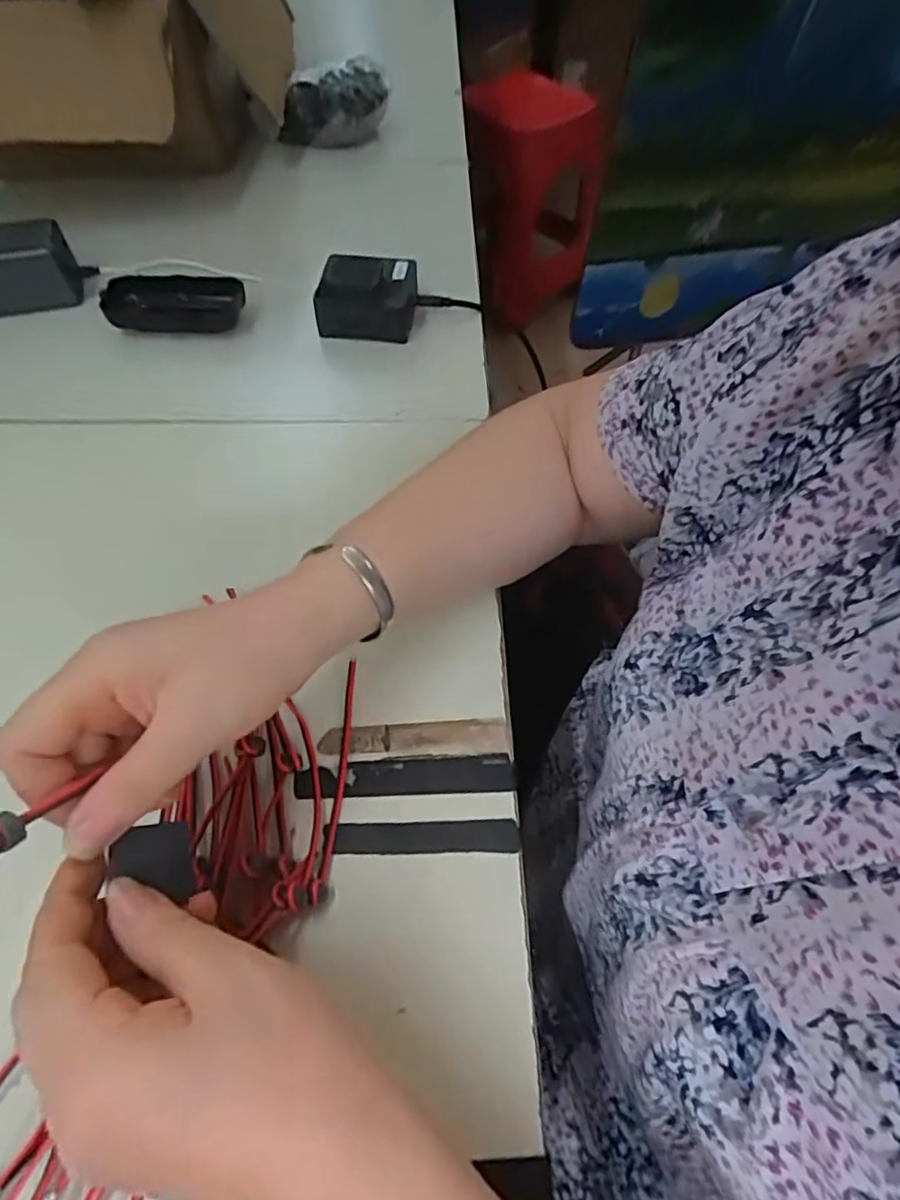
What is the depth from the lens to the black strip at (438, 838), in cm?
30.4
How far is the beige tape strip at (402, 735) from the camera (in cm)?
33.0
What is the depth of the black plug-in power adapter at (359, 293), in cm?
50.1
